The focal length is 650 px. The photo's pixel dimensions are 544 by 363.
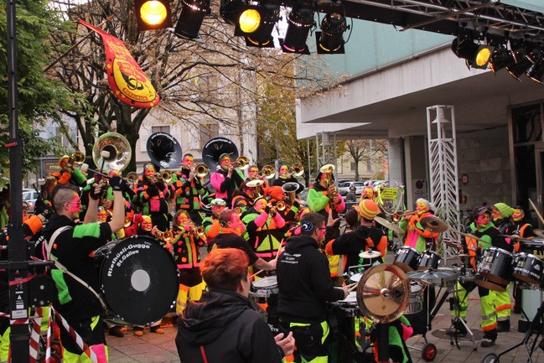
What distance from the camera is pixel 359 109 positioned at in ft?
66.1

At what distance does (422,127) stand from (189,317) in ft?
66.1

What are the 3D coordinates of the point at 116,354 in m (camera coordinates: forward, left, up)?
(8.41, 2.02, -2.23)

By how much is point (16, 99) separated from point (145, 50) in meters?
11.4

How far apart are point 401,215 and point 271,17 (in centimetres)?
421

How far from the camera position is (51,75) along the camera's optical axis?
52.0ft

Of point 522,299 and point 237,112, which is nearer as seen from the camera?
point 522,299

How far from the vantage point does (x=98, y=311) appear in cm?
552

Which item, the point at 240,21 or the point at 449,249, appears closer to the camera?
the point at 240,21

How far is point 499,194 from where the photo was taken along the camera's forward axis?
21534 mm

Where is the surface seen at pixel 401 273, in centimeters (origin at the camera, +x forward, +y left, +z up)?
(596, -115, -82)

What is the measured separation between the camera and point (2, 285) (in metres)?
7.14

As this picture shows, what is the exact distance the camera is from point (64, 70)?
16.7 meters

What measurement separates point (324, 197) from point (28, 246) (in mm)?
5603

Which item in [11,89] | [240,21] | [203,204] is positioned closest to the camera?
[11,89]

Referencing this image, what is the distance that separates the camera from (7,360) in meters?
6.32

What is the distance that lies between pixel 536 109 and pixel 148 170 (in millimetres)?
10865

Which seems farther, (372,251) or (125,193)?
(125,193)

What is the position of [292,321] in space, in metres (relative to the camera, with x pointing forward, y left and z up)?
(5.62, -0.17, -1.19)

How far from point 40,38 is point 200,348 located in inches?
316

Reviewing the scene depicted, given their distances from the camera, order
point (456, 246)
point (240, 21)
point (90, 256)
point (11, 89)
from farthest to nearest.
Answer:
point (456, 246), point (240, 21), point (90, 256), point (11, 89)

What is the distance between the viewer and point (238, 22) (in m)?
7.28

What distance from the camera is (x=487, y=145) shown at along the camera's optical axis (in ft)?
73.6
